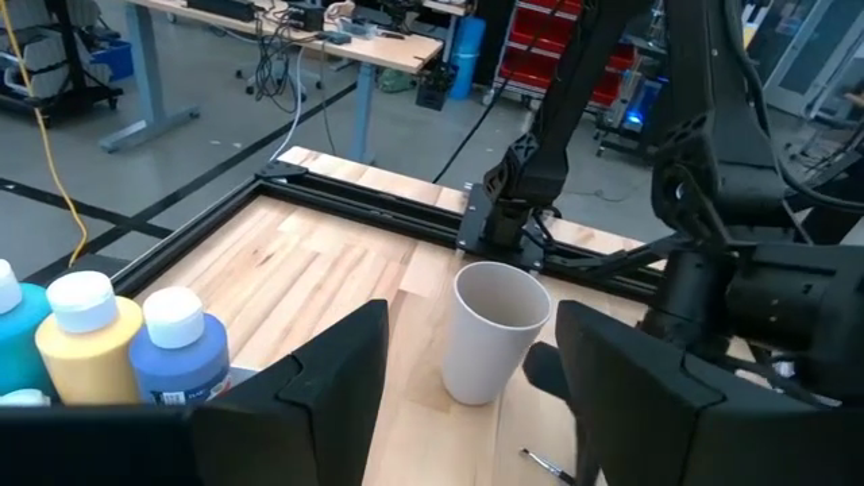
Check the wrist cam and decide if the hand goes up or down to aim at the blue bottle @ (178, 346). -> Down.
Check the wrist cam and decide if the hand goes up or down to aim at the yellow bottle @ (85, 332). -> Down.
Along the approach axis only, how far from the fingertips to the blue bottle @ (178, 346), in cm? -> 10.6 cm.
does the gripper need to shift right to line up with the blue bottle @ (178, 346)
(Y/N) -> N.
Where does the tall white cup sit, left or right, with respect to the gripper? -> Right.
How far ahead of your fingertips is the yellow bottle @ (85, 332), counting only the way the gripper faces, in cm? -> 10.7 cm.
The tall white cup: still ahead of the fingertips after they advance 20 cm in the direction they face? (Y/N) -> Y.
